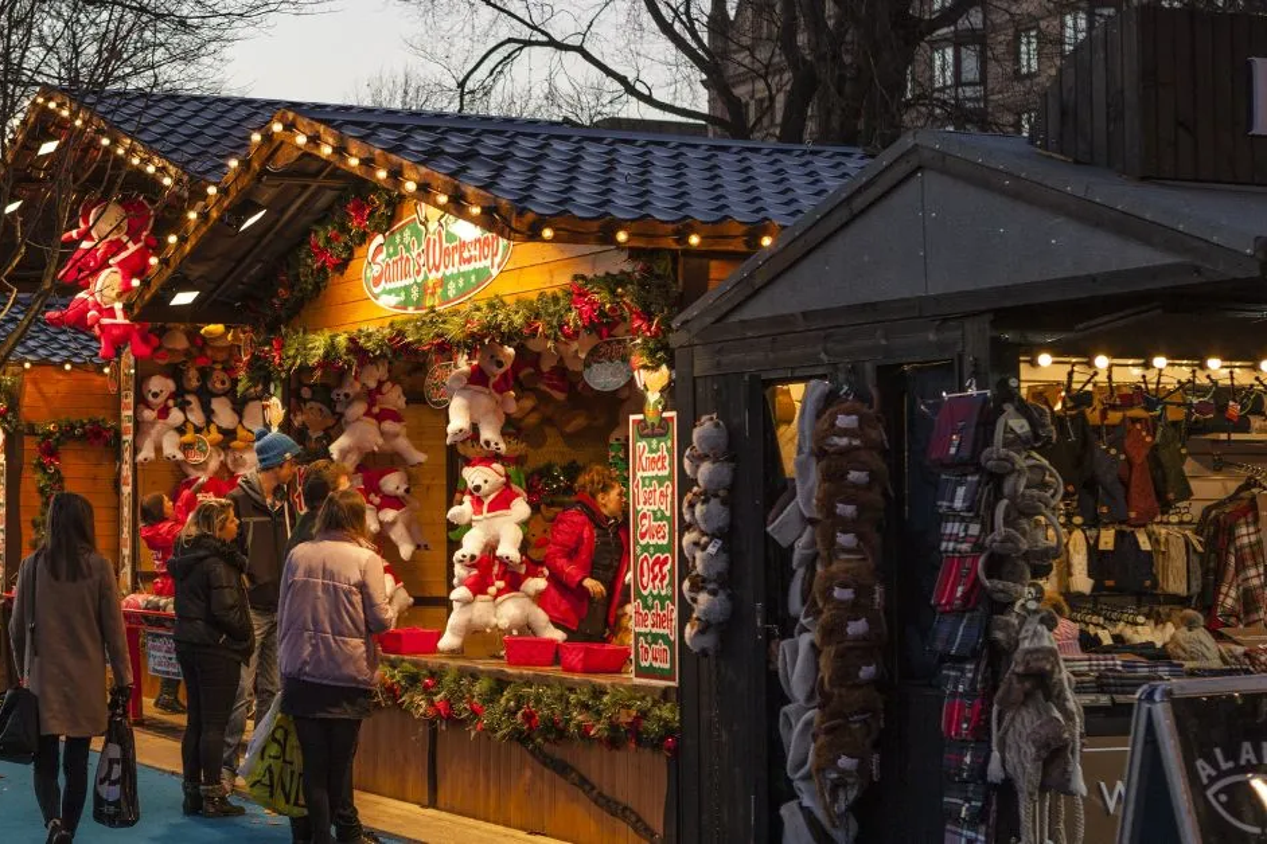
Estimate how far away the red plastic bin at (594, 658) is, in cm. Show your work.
Endpoints: (559, 657), (629, 658)
True size ≈ 35.8 cm
Size in the image = √((629 − 559)² + (658 − 657)²) = 70 px
Focal length ≈ 1970 px
Depth = focal length × true size ÷ size in the image = 1970 × 35.8 ÷ 70 = 1007.5 cm
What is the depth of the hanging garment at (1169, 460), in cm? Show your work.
Endpoints: (1161, 422), (1175, 507)
True size ≈ 39.1 cm
Size in the image = √((1175 − 1161)² + (507 − 422)²) = 86 px
Depth = focal length × true size ÷ size in the image = 1970 × 39.1 ÷ 86 = 895.7 cm
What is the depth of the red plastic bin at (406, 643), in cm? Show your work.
Endpoints: (377, 642), (439, 640)
True size ≈ 36.3 cm
Size in the image = √((439 − 377)² + (642 − 640)²) = 62 px
Depth = focal length × true size ÷ size in the image = 1970 × 36.3 ÷ 62 = 1153.4 cm
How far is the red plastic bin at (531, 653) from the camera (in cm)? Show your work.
Endpoints: (503, 650), (558, 653)
True size ≈ 28.9 cm
Size in the image = √((558 − 503)² + (653 − 650)²) = 55 px
Depth = focal length × true size ÷ size in the image = 1970 × 28.9 ÷ 55 = 1035.1 cm
